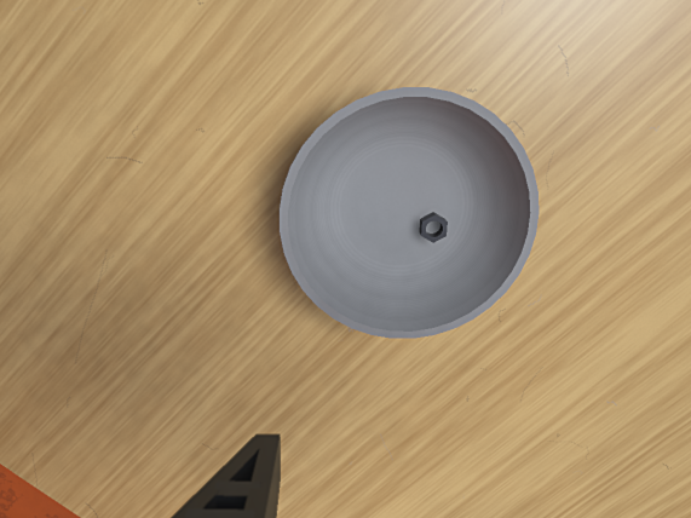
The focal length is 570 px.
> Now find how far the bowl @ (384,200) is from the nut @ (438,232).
2.4 cm
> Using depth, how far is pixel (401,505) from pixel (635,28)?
22.2 cm
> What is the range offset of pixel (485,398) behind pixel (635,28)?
4.8 cm
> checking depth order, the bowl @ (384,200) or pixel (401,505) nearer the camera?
The bowl @ (384,200)
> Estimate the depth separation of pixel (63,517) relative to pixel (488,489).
33.0 cm
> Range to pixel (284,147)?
21.3 cm
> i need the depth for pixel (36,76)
20.2 cm
